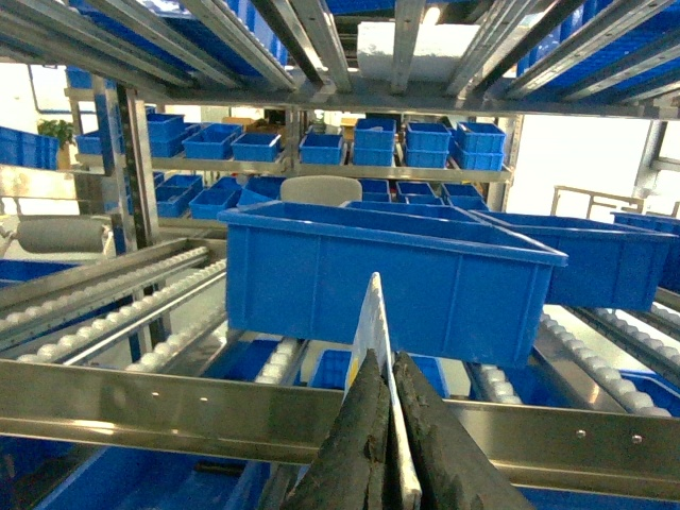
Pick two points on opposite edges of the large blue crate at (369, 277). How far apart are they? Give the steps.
Real span ≈ 43.0 cm
Opposite edges: (228, 258), (543, 301)
Apparent span = √((543 - 228)² + (301 - 258)²) = 318 px
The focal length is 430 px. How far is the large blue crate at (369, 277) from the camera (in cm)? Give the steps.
Distance from the camera = focal length · real span / apparent span = 430 · 43.0 / 318 = 58.1 cm
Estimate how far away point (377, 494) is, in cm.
6.1
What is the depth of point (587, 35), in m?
0.699
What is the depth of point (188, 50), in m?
0.882
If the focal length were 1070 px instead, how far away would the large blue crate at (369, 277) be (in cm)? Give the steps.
Distance from the camera = focal length · real span / apparent span = 1070 · 43.0 / 318 = 144.7 cm
